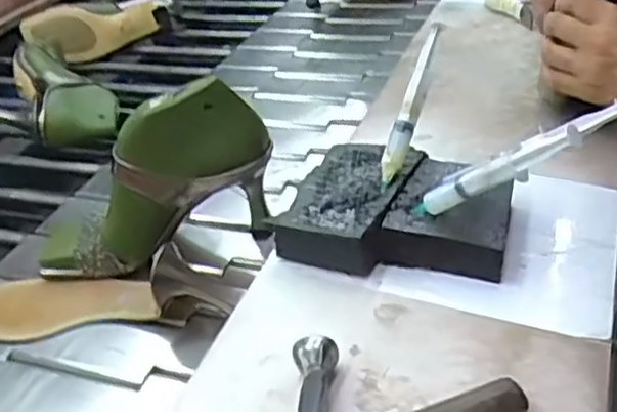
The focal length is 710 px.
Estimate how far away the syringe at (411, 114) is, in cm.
55.2
